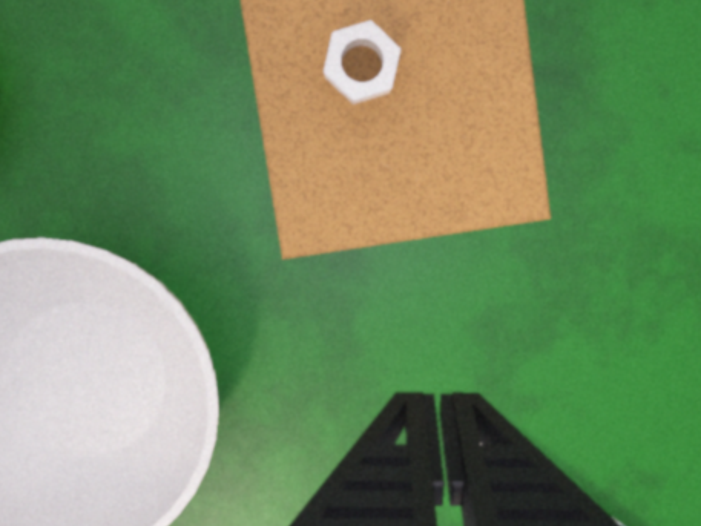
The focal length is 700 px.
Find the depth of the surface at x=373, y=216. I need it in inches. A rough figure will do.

8 inches

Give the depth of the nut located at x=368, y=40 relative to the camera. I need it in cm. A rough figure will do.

20 centimetres

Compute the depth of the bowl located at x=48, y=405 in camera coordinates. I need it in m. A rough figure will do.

0.27 metres

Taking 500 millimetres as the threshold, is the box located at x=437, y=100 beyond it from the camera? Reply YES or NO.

NO

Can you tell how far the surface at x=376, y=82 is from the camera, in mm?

195 millimetres

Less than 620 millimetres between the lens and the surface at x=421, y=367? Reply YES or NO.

YES

